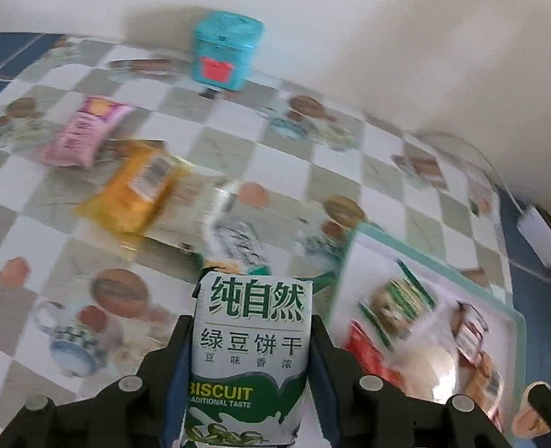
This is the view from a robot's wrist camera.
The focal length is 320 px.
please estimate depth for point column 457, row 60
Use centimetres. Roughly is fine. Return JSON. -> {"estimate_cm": 36}
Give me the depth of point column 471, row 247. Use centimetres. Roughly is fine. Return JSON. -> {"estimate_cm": 39}
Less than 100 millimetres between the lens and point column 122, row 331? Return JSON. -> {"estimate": false}
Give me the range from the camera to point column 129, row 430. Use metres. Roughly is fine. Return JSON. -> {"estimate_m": 0.05}
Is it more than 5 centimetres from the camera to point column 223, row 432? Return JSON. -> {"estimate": true}
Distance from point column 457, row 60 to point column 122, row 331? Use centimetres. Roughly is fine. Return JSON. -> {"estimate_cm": 52}
